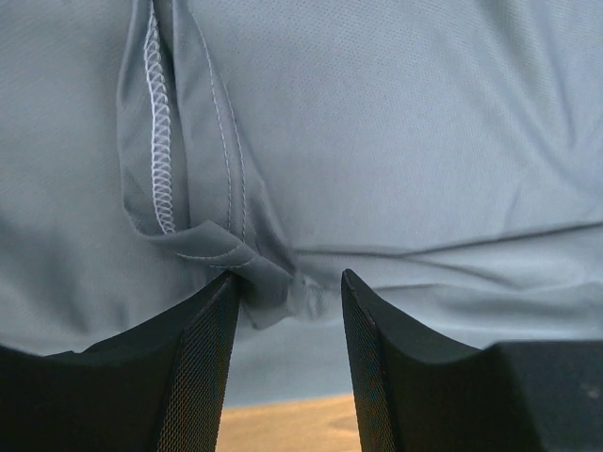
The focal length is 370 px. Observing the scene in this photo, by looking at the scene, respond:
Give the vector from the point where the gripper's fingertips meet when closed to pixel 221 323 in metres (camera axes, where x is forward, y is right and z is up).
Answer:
(-0.032, -0.020, -0.011)

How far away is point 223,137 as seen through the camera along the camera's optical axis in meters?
0.14

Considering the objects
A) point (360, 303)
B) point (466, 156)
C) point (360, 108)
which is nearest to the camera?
point (360, 303)

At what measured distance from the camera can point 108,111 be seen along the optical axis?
5.00 inches

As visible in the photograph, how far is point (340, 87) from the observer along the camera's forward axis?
15.1 cm

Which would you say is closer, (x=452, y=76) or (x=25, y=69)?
(x=25, y=69)

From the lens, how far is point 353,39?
14.7cm

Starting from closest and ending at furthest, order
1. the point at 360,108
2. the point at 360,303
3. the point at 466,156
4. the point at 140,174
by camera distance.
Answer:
the point at 360,303
the point at 140,174
the point at 360,108
the point at 466,156

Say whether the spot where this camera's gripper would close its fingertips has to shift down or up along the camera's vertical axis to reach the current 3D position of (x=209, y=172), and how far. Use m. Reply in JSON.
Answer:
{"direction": "up", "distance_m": 0.041}

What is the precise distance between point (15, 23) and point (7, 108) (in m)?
0.03

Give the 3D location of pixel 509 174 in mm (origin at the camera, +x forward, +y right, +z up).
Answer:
(193, 108, 29)

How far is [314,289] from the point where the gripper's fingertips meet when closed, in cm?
3.4

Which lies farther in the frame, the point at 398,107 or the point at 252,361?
the point at 252,361

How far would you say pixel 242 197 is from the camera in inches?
5.84

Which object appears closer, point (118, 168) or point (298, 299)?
point (118, 168)

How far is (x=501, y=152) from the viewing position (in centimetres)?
18.7

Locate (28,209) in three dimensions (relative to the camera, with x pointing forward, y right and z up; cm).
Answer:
(12.9, -9.8, 0.7)

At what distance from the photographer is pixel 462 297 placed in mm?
207

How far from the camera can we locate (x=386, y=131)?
6.44 inches

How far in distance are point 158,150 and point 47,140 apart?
3.6 cm

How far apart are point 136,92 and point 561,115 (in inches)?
8.04

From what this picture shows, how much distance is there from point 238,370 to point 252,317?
32 millimetres

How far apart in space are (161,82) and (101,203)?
50 mm

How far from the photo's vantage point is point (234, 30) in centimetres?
13.1

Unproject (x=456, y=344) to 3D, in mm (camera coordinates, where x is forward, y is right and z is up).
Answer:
(76, 31, -23)

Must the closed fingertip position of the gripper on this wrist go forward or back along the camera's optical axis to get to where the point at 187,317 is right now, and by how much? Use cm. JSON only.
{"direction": "back", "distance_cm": 5.5}

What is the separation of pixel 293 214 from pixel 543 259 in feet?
0.52
